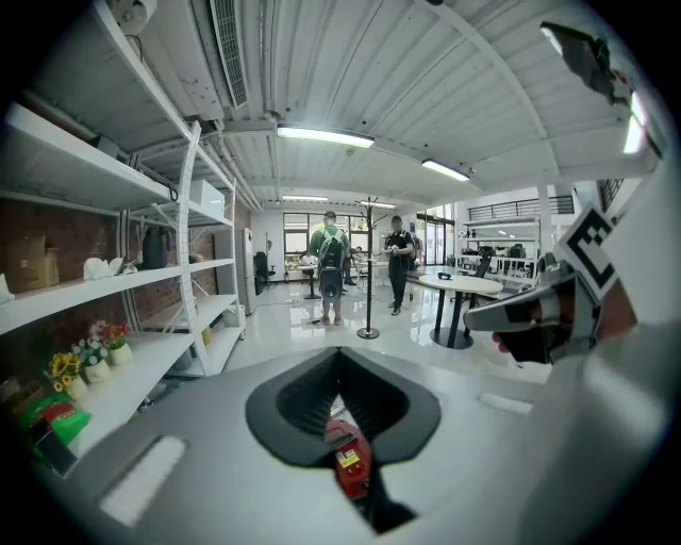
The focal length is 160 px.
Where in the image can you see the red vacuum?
[346, 461]

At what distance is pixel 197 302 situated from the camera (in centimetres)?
127.1

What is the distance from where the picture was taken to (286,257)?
4.822 m

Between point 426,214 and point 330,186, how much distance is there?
10.539 feet

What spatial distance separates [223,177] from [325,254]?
1.519 m

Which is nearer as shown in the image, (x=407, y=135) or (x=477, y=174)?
(x=407, y=135)

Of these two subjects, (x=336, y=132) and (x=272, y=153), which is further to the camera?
(x=272, y=153)

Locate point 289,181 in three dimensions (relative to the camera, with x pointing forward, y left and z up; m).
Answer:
(3.399, 1.177, 2.160)

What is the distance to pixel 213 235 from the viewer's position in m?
2.196

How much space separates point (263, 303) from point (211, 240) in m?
1.621

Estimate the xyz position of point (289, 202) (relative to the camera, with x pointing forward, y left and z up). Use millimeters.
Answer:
(4658, 1558, 2193)

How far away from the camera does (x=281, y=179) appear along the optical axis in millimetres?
3339

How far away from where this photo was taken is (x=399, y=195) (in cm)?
422.8

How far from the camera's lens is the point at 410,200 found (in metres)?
4.314

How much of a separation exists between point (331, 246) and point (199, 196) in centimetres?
162.0

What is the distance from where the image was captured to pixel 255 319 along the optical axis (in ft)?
7.722

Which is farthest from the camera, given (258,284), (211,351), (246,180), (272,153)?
(258,284)

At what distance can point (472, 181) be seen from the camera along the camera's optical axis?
2.835m
